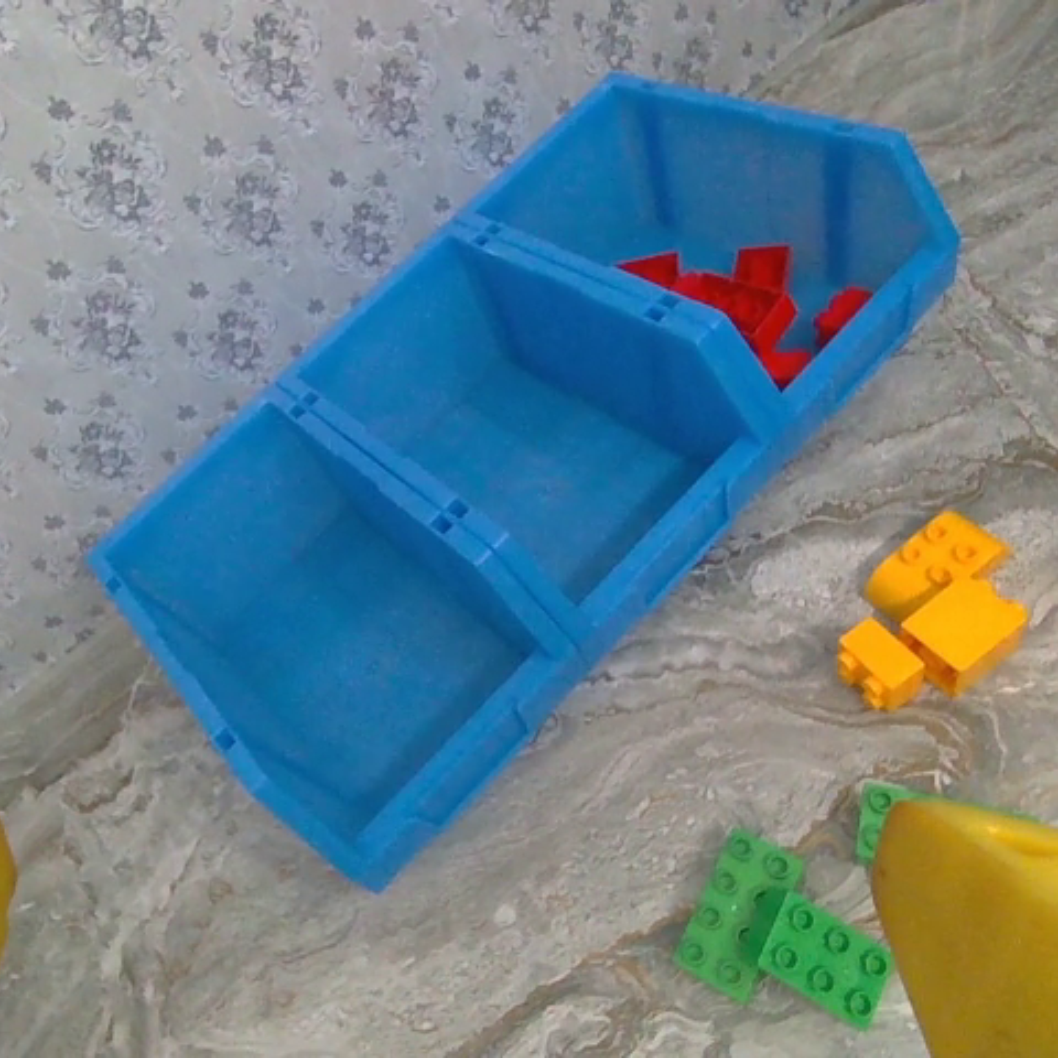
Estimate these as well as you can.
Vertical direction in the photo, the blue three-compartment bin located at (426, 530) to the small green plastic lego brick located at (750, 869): down.
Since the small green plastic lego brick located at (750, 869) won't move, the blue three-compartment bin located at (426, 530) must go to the right in the image to meet it.
